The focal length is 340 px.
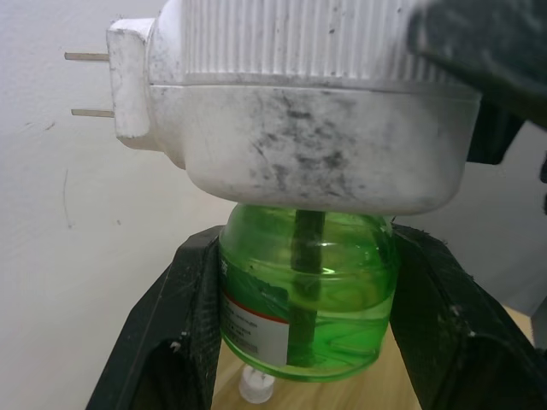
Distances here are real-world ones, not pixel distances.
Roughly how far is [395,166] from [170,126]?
0.132 feet

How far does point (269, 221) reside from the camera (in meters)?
0.069

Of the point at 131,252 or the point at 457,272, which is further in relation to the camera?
the point at 131,252

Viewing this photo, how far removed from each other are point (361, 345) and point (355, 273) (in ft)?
0.055

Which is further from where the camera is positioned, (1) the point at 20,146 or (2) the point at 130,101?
(1) the point at 20,146

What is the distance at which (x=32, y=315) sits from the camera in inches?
7.18

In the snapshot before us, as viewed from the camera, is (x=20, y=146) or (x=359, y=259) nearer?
(x=359, y=259)

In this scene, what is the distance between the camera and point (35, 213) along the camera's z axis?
0.169 meters

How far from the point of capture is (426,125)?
0.172ft

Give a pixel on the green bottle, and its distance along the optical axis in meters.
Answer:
(308, 285), 0.066 meters

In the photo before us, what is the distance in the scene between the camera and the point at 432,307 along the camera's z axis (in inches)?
2.52

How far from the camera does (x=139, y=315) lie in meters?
0.063

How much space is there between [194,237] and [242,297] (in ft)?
0.076

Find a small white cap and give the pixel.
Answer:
[255, 387]

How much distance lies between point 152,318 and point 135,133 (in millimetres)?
37

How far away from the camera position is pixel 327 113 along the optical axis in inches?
2.02

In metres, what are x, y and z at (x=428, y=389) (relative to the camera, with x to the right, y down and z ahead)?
(0.031, 0.038, 0.066)

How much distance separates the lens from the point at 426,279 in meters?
0.067

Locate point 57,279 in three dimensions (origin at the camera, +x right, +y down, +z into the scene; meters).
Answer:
(-0.120, 0.045, 0.188)
